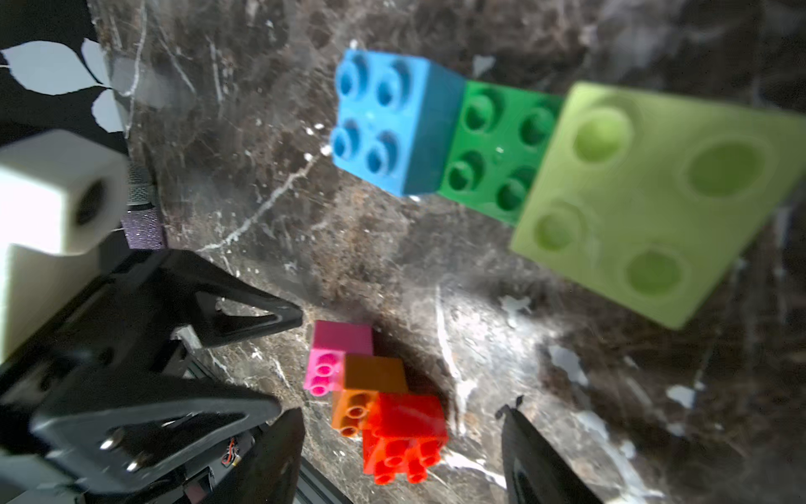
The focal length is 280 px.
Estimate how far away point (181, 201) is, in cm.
34.7
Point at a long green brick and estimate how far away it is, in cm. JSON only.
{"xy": [664, 177], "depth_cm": 4.4}
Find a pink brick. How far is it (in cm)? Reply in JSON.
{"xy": [340, 338], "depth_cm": 15.2}
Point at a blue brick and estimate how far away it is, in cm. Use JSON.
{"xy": [399, 93], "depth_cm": 7.0}
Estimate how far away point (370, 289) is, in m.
0.157
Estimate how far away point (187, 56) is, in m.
0.248
